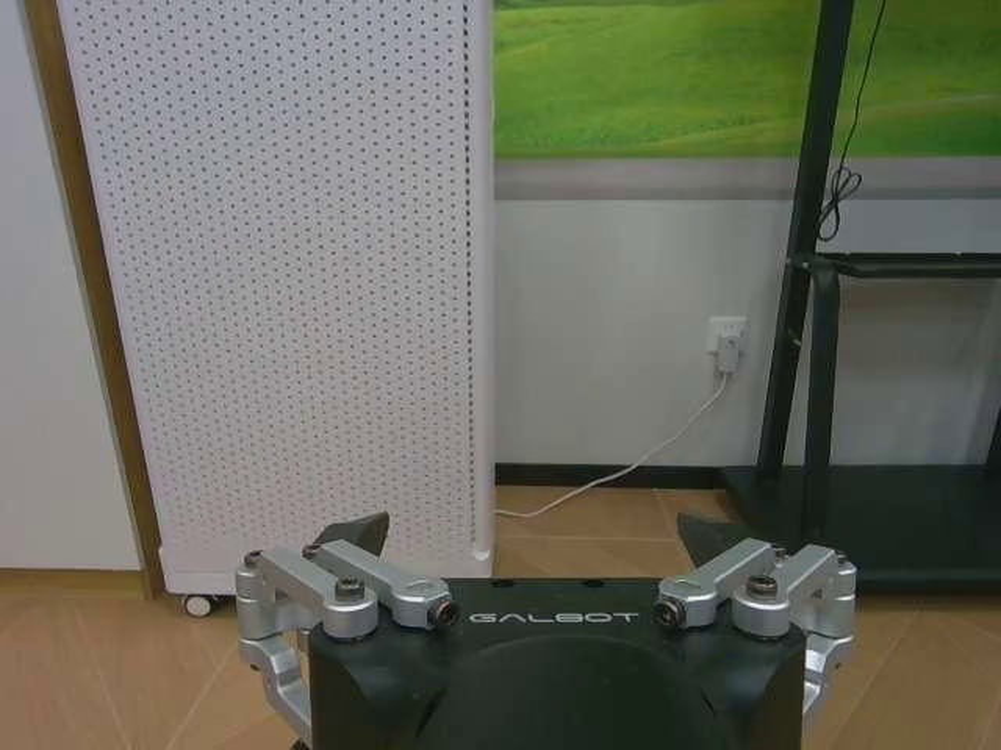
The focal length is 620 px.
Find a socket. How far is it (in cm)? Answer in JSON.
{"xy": [729, 339], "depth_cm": 139.7}
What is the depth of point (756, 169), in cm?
130.6
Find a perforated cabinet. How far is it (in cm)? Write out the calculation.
Position in the image: (282, 282)
Edges: (116, 296), (492, 290)
Apparent size = √((492 - 116)² + (296 - 290)²) = 376 px
True size ≈ 55.6 cm
Depth = focal length × true size / apparent size = 620 × 55.6 / 376 = 91.7 cm
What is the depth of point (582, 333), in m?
1.434
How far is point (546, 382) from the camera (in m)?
1.475
